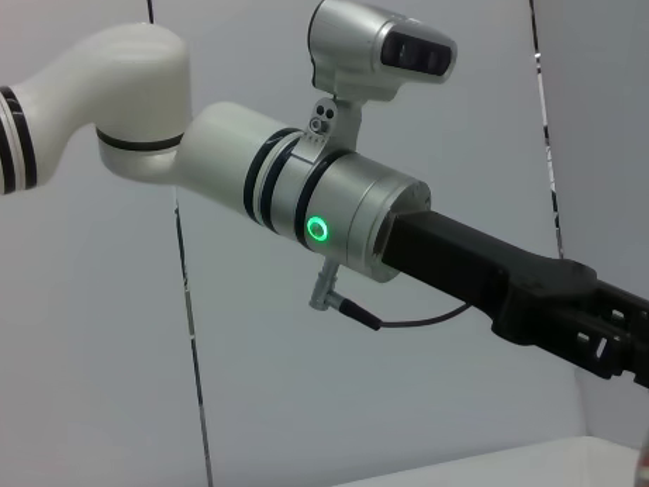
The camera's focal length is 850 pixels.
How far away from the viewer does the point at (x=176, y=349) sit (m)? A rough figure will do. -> The depth is 0.83 metres.
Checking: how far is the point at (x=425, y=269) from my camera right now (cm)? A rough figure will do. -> That's 42 centimetres.
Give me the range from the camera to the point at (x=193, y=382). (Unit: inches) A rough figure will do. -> About 33 inches from the camera.
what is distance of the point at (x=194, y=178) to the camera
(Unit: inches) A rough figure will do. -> It's about 19 inches away.
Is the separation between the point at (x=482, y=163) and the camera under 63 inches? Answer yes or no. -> yes
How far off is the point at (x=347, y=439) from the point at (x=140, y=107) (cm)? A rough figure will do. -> Roughly 51 centimetres in a straight line.
